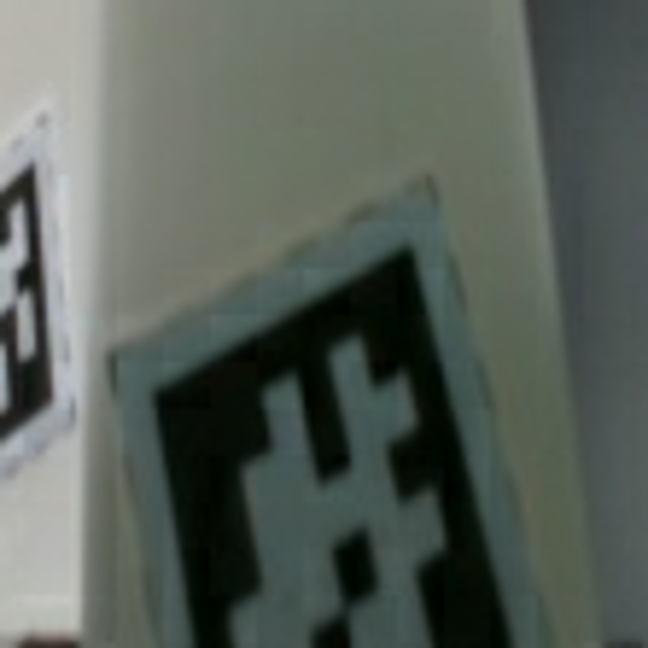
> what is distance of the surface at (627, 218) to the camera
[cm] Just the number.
24.1
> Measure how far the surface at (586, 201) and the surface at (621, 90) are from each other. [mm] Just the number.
23
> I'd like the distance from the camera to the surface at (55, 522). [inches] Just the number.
4.6
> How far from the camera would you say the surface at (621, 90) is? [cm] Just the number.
21.6
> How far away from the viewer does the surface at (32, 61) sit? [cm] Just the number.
12.9
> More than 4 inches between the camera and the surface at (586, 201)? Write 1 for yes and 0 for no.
1
